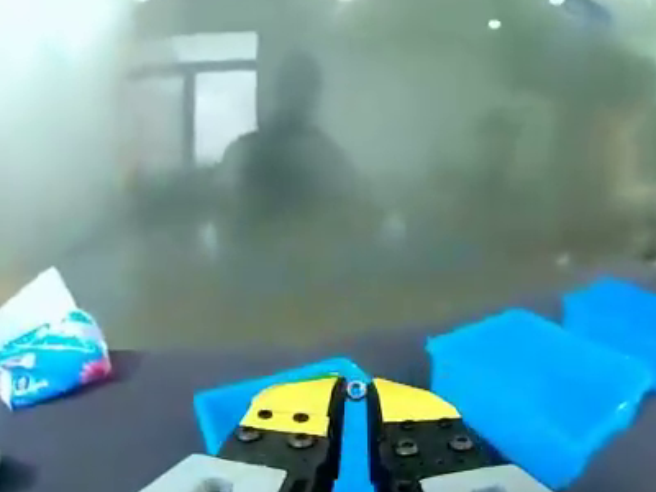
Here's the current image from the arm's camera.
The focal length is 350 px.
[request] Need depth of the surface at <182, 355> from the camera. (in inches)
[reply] Roughly 14.0 in
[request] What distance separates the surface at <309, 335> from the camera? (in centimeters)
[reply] Roughly 39.9 cm
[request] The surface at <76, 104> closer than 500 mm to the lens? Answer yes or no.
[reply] Yes
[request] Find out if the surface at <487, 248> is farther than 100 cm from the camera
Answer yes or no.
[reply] No
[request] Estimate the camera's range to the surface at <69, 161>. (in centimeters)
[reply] Roughly 29.6 cm
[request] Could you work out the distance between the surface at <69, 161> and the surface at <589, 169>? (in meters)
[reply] Roughly 0.744 m
